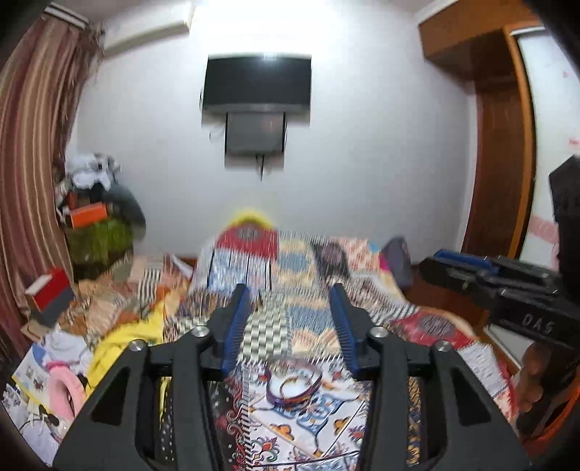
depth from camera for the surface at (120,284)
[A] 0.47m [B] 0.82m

B

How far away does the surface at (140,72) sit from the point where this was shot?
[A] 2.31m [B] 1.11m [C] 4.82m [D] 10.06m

B

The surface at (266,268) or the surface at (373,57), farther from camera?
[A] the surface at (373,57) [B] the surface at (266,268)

A

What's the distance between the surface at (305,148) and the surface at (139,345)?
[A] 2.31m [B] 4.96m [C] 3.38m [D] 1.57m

D

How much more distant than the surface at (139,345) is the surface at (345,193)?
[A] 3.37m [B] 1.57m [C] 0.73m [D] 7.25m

B

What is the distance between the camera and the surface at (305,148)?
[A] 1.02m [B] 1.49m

B

